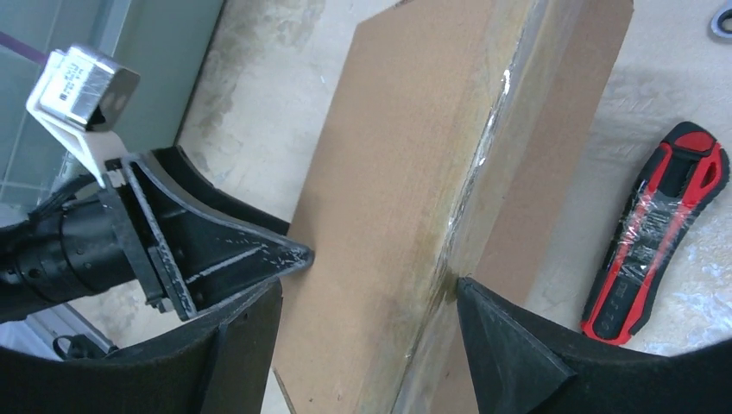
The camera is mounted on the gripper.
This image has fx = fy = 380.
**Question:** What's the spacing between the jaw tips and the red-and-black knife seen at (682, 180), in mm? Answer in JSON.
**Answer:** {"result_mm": 203}

